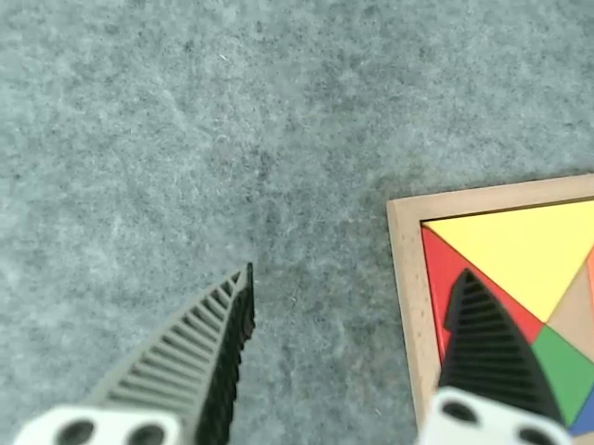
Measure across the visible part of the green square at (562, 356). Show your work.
Actual span ≈ 3.6 cm
Opposite edges: (550, 329), (583, 402)
Span in the image = √((583 - 550)² + (402 - 329)²) = 80 px
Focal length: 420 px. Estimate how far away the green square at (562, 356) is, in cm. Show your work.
Distance from the camera = focal length · actual span / span in the image = 420 · 3.6 / 80 = 18.9 cm
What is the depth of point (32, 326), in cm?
14.8
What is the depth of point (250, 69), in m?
0.17
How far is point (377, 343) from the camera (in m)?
0.17
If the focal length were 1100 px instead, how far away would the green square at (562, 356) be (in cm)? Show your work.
Distance from the camera = focal length · actual span / span in the image = 1100 · 3.6 / 80 = 49.5 cm
